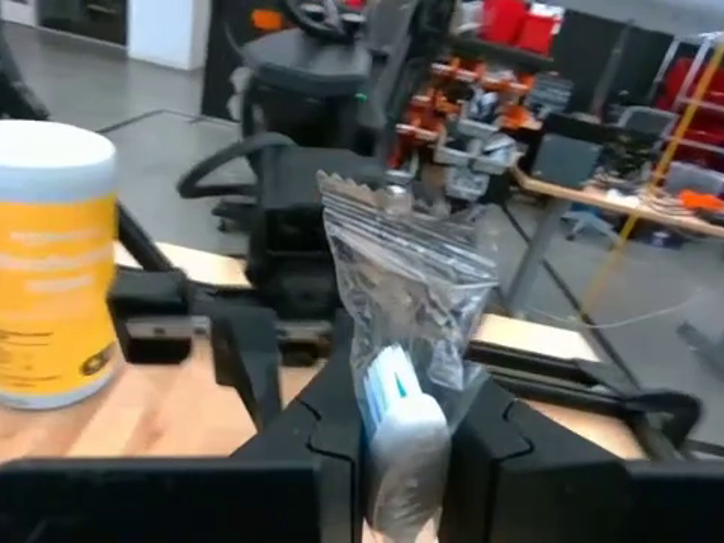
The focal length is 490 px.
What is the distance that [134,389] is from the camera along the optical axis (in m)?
0.433

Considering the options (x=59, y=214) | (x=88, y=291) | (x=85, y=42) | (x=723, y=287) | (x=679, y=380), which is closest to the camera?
(x=59, y=214)

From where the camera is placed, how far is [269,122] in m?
0.252

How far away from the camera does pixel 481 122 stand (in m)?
1.964

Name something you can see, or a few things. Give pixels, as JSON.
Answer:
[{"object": "clear bag", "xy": [411, 302]}]

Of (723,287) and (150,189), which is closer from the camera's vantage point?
(150,189)

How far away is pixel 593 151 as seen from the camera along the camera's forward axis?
196.7cm

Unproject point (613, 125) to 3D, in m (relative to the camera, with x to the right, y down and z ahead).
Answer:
(1.010, -0.587, 1.996)

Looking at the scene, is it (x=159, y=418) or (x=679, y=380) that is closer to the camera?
(x=159, y=418)

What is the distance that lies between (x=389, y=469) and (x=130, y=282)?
199mm

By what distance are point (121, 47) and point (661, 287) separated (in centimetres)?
551.2

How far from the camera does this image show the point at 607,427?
0.548 meters

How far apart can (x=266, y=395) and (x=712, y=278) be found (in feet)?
15.071

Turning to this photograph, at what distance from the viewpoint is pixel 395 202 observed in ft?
0.309

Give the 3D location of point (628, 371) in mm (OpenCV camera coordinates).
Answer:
(1248, 472, 2327)

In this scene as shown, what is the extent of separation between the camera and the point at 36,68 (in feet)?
15.044

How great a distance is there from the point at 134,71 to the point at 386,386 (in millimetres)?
5966

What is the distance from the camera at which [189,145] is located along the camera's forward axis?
12.435ft
